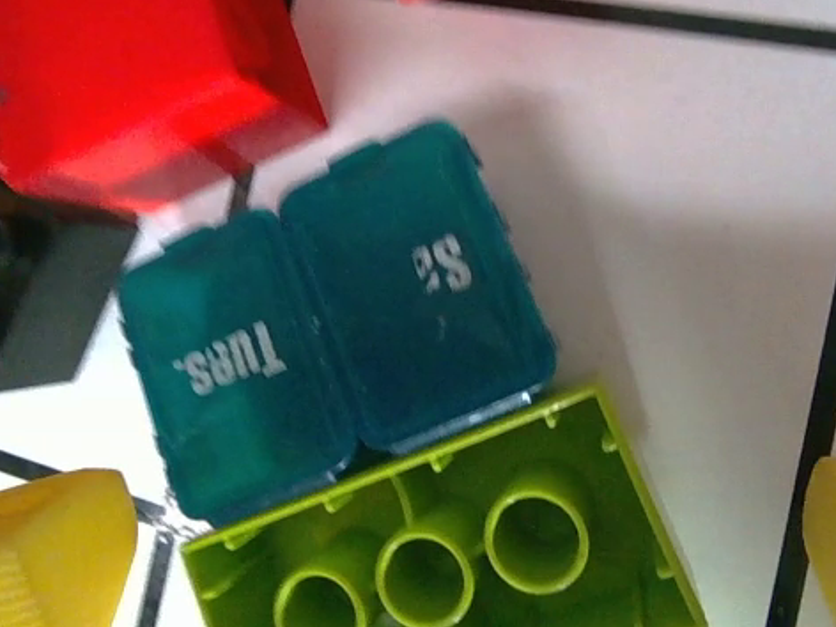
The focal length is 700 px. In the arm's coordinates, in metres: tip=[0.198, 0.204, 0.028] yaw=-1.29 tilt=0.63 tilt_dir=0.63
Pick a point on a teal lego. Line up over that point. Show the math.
Teal lego: at (335, 310)
Going straight down, the gripper lands at: (469, 498)
Error right in the image ≈ -0.017 m
Error up in the image ≈ 0.026 m
Image right, in the arm's axes = (cos(yaw), sin(yaw)) = (cos(-1.29), sin(-1.29)) = (0.277, -0.961)
Image up, in the arm's axes = (-sin(yaw), cos(yaw)) = (0.961, 0.277)
Move = error right × image right + error up × image up = -0.017 × (0.277, -0.961) + 0.026 × (0.961, 0.277) = (0.020, 0.024) m
Target = tip + move = (0.198, 0.204) + (0.020, 0.024) = (0.218, 0.228) m
Length of the move = √(0.020² + 0.024²) = 0.031 m
Already lined up (within 0.02 m)? 0.031 ≥ 0.02, so no
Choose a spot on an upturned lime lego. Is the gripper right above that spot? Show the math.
Upturned lime lego: at (434, 558)
Going straight down, the gripper lands at: (469, 498)
Error right in the image ≈ -0.006 m
Error up in the image ≈ -0.010 m
Image right, in the arm's axes = (cos(yaw), sin(yaw)) = (cos(-1.29), sin(-1.29)) = (0.277, -0.961)
Image up, in the arm's axes = (-sin(yaw), cos(yaw)) = (0.961, 0.277)
Move = error right × image right + error up × image up = -0.006 × (0.277, -0.961) + (-0.010) × (0.961, 0.277) = (-0.011, 0.003) m
Target = tip + move = (0.198, 0.204) + (-0.011, 0.003) = (0.187, 0.207) m
Length of the move = √((-0.011)² + 0.003²) = 0.011 m
Lined up (within 0.02 m)? 0.011 < 0.02, so yes
